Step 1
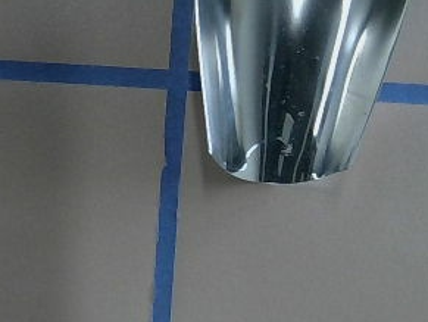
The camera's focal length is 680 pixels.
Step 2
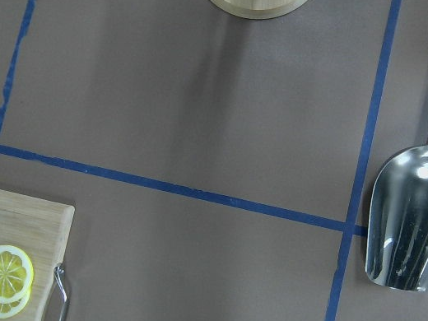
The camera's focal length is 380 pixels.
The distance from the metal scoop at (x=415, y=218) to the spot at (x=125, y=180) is 29.6 centimeters.
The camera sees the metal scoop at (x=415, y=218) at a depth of 35.4 centimeters.
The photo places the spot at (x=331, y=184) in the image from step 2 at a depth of 39.7 centimeters.
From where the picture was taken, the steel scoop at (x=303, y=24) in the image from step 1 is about 31.8 centimeters away.
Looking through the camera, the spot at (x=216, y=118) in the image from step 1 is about 33.1 centimeters away.
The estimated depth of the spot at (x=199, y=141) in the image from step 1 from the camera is 34.8 centimeters.
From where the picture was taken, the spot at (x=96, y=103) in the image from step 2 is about 42.7 centimeters away.
